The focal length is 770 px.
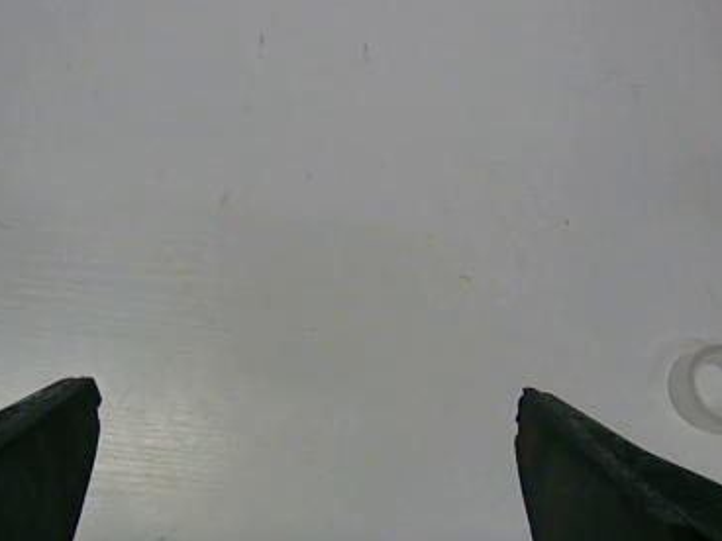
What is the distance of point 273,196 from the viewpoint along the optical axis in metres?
0.433

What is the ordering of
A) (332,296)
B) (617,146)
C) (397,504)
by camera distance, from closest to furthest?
(397,504) → (332,296) → (617,146)

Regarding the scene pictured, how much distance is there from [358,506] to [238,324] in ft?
0.372

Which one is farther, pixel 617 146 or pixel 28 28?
pixel 617 146

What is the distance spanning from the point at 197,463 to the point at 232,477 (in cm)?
1.9

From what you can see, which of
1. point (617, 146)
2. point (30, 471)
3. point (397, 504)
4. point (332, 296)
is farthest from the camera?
point (617, 146)

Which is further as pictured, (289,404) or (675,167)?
(675,167)

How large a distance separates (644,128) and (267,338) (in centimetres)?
28.3

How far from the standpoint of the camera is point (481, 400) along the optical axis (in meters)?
0.423

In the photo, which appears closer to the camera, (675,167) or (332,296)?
(332,296)

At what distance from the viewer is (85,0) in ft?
1.463

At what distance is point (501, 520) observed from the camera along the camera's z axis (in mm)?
404

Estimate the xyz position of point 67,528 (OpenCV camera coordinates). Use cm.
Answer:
(-5.2, 4.6, 13.2)

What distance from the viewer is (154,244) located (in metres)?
0.409

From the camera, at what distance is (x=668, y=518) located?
0.083 meters

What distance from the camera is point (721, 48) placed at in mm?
546

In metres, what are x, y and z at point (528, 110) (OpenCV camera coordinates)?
(0.105, -0.099, 0.492)

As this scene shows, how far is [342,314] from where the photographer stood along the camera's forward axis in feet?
1.380

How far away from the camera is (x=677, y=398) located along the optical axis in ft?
1.478

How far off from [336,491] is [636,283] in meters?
0.222

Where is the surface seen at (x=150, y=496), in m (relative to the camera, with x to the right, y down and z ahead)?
(-0.103, 0.111, 0.367)

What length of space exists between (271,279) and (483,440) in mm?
144

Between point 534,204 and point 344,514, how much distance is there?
216 mm
